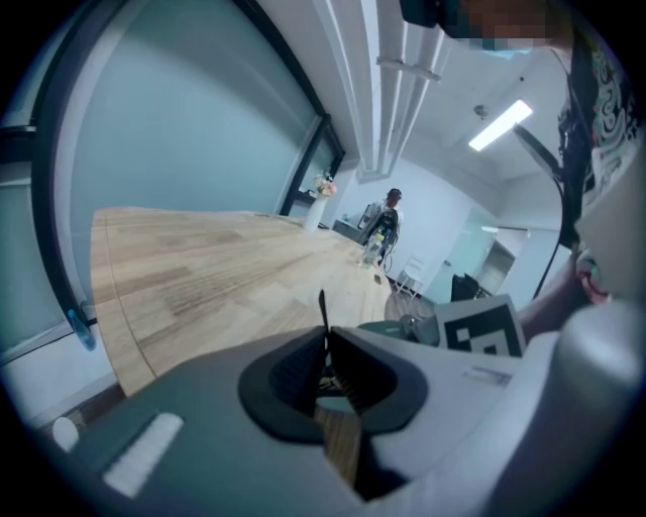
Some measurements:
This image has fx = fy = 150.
From the look of it, the wooden table at (202, 272) is 23 centimetres from the camera.
The z-distance from the camera to the point at (442, 277) is 311 centimetres.
The point at (283, 159) appears at a camera distance of 124 centimetres.
Of the point at (421, 189) and the point at (368, 311), the one in front from the camera's view is the point at (368, 311).
